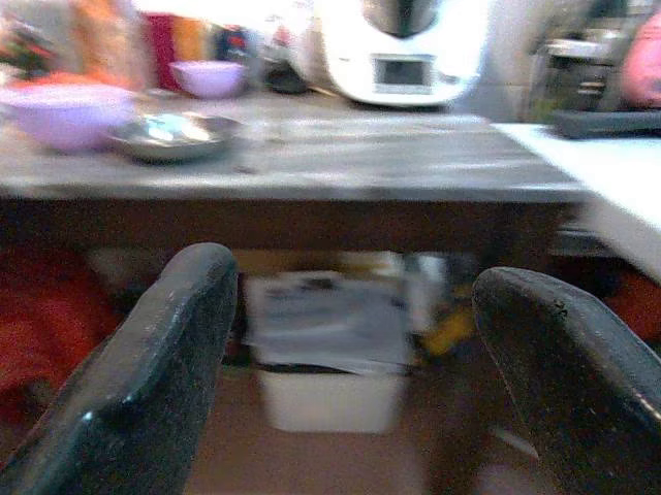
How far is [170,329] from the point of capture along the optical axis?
0.214ft

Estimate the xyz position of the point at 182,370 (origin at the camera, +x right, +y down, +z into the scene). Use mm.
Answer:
(-25, 20, 68)

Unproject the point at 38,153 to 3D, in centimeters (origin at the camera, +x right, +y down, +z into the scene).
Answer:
(-37.2, -11.6, 52.4)

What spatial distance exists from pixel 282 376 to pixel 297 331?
0.103 m

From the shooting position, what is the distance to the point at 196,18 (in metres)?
0.907

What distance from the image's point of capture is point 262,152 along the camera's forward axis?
53.3 centimetres

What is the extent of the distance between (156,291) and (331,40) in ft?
2.691

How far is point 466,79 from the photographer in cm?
76.4

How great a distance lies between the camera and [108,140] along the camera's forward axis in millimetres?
530

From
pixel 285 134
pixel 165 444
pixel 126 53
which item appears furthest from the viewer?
pixel 126 53

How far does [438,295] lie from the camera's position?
102.6cm

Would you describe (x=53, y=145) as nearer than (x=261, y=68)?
Yes

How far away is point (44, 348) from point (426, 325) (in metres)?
0.777

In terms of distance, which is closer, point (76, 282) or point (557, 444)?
point (557, 444)

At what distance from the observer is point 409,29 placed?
77.5 cm

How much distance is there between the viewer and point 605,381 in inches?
2.42

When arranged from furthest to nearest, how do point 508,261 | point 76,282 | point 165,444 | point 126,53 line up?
point 126,53, point 76,282, point 508,261, point 165,444

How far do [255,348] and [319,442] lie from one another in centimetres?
28.9

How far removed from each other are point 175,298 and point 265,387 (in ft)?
3.001

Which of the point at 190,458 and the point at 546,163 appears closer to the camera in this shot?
the point at 190,458

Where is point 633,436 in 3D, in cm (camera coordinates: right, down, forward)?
(4.1, 2.6, 5.7)

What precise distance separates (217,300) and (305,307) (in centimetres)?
89.9

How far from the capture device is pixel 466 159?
51.8 centimetres
